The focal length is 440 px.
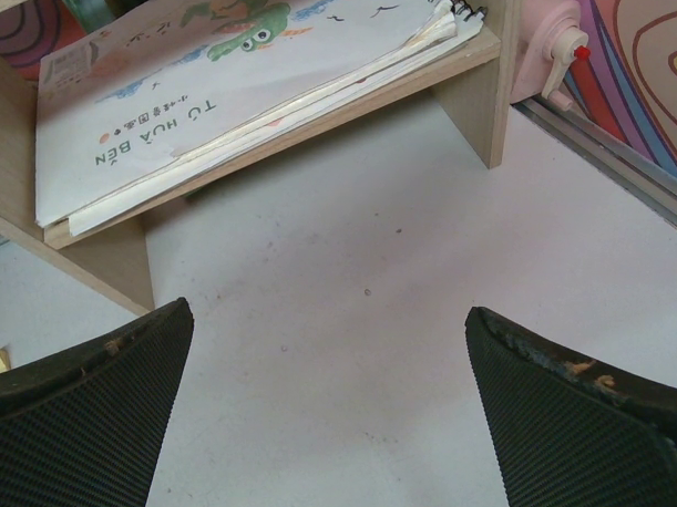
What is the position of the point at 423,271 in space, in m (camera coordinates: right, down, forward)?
(0.066, 0.014, 0.341)

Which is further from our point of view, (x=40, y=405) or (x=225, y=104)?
(x=225, y=104)

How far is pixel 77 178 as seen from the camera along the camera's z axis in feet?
0.89

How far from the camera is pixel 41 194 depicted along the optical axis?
274 mm

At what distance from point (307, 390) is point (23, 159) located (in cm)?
24.8

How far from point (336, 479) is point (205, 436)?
102 mm

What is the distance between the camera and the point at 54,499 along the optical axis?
0.08m

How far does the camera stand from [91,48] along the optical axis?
352mm

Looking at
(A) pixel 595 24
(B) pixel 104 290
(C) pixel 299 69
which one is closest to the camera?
(C) pixel 299 69

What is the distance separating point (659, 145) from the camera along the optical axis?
14.99 inches

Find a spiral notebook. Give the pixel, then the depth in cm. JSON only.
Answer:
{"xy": [234, 92], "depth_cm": 27.5}

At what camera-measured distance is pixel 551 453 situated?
0.09m

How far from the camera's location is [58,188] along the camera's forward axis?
0.27 meters

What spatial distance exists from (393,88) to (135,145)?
16.5cm

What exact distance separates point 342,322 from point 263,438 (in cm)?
10.1

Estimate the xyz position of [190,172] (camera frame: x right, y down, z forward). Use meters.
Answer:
(-0.090, -0.049, 0.266)

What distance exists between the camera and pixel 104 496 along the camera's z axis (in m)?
0.09

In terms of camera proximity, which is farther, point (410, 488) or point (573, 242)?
point (573, 242)
